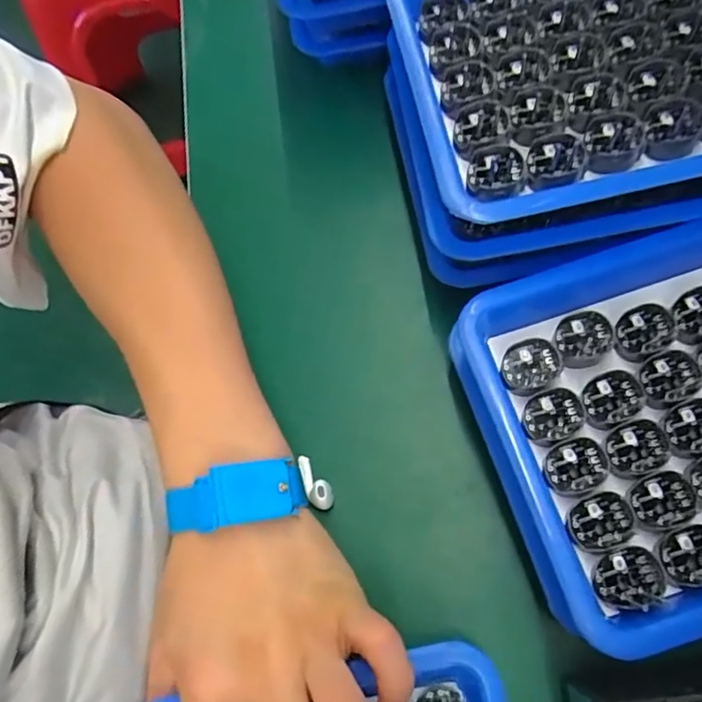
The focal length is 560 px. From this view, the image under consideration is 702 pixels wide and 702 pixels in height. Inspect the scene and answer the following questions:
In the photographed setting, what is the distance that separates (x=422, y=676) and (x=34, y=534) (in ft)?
0.866

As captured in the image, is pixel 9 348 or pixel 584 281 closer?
pixel 584 281

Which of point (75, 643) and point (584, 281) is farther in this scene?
point (75, 643)

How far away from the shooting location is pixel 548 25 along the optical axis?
313 millimetres

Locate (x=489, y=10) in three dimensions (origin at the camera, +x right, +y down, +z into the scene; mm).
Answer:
(77, -181, 322)

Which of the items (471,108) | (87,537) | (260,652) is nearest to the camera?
(260,652)

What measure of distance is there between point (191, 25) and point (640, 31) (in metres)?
0.317

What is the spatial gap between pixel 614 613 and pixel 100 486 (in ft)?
1.102

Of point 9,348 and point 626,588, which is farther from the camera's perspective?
point 9,348

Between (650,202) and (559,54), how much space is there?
9.2 centimetres

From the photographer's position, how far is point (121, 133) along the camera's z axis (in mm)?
324

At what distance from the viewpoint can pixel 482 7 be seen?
324mm

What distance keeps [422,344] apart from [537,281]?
0.272ft

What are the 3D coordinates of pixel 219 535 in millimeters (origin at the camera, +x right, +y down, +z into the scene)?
(-58, 84, 249)

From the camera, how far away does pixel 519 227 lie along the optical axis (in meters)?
0.287

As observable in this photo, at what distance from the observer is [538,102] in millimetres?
291

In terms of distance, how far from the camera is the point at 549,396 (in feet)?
0.853

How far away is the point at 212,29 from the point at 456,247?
0.933 ft

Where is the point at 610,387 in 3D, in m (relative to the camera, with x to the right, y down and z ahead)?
(0.125, 0.018, 0.258)

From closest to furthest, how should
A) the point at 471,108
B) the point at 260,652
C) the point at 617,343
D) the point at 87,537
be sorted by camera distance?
the point at 260,652
the point at 617,343
the point at 471,108
the point at 87,537

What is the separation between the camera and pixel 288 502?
25.3cm

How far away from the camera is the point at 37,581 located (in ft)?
1.134

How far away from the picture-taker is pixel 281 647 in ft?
0.721
